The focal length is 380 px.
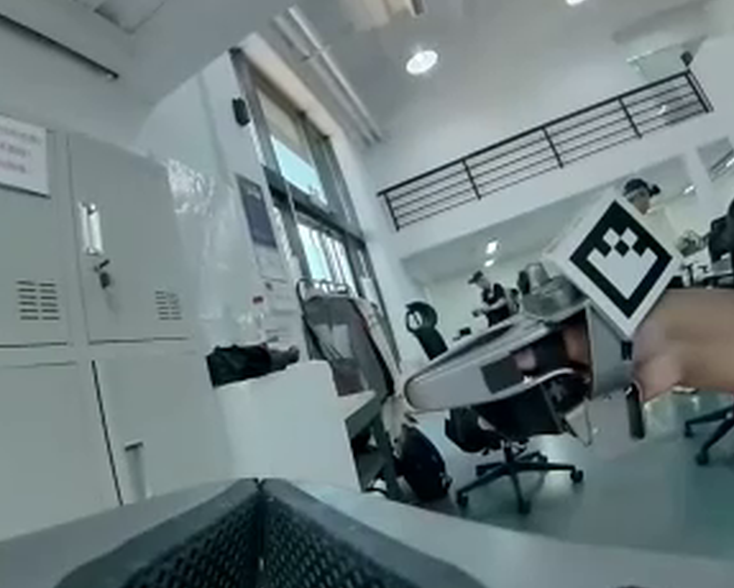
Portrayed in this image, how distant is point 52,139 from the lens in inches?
21.51

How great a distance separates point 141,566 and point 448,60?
7.64 metres

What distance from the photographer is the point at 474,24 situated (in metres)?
5.86

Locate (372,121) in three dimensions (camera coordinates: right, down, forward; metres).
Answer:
(0.187, -3.132, 6.821)

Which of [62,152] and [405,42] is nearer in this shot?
[62,152]

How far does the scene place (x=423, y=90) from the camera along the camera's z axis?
6.73m

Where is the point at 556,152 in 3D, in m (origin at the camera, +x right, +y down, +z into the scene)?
(3.521, -2.522, 6.867)

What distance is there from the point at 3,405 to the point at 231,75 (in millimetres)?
3206

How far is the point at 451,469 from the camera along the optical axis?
265.9 centimetres

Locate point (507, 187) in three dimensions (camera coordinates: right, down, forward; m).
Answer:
(2.591, -1.892, 7.042)

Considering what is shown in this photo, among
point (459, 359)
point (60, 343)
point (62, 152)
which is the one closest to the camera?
point (459, 359)

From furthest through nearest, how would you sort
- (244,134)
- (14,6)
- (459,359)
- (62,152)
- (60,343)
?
(244,134), (14,6), (62,152), (60,343), (459,359)

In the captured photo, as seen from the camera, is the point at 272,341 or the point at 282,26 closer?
the point at 272,341

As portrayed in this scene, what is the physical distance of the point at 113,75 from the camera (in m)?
1.42

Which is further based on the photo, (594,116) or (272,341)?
(594,116)

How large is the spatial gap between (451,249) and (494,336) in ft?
22.85

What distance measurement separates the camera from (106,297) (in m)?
0.59

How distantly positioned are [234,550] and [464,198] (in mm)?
7583

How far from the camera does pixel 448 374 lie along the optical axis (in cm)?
26.4

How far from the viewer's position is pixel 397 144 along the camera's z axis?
23.681ft

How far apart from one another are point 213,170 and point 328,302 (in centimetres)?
121.4

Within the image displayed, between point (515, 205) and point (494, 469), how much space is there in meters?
5.70

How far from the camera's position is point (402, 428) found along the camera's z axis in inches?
102.95
